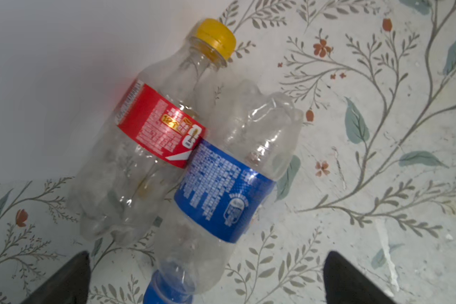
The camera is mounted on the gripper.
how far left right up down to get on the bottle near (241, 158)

That's 2.2 centimetres to the right and 1.4 centimetres up.

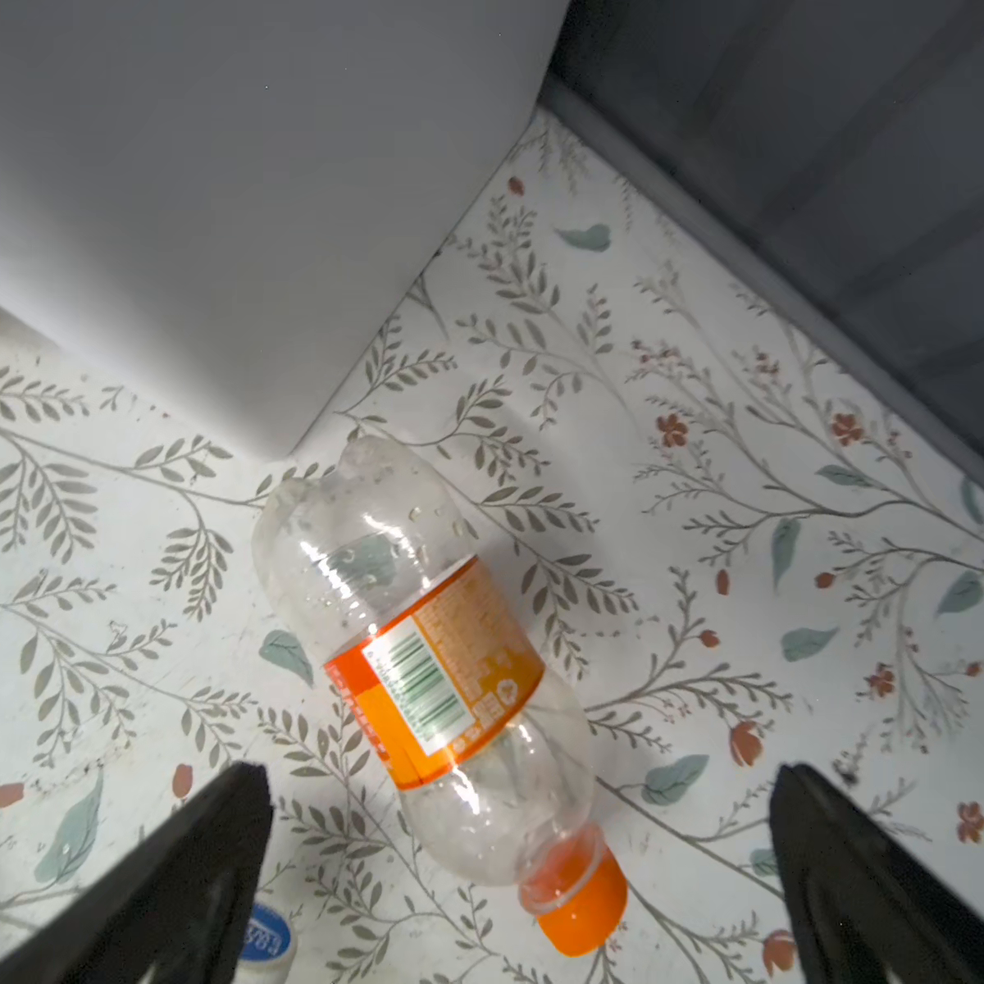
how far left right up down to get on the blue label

That's 8.2 centimetres to the left and 11.8 centimetres down.

